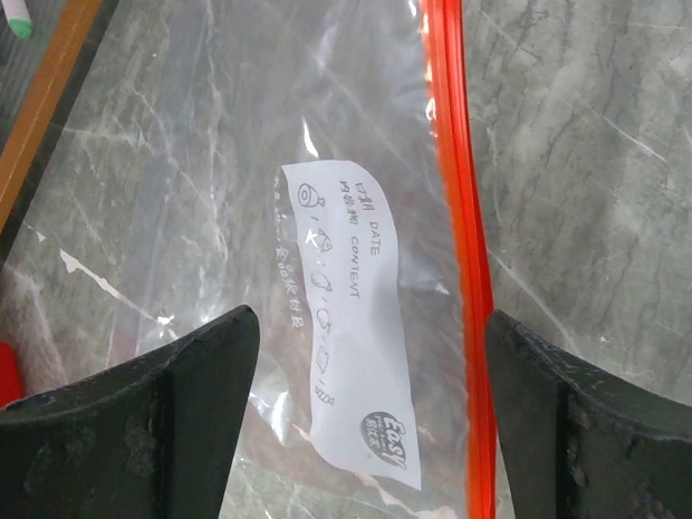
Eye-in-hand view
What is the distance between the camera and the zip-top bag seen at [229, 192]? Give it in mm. 286
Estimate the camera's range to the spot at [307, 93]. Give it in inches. 10.6
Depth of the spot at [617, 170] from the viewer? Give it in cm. 19.4
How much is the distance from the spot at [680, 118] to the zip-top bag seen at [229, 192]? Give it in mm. 228
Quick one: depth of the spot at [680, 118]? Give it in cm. 18.5
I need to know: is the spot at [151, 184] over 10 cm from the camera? yes
